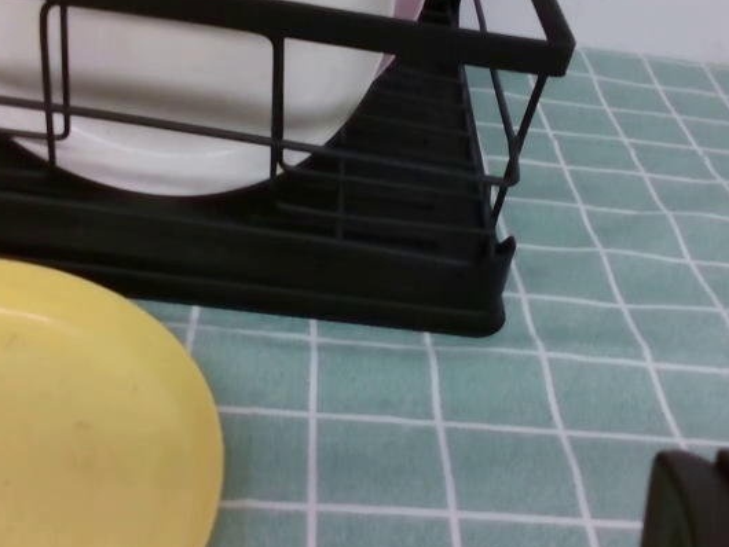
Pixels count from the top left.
Between the surface at (465, 289) and the surface at (6, 487), the nearer to the camera turns out to be the surface at (6, 487).
From where the picture was taken, the rack at (394, 230) is about 36.2 cm away.
In this image, the depth of the surface at (600, 287) is roughly 37.7 cm.
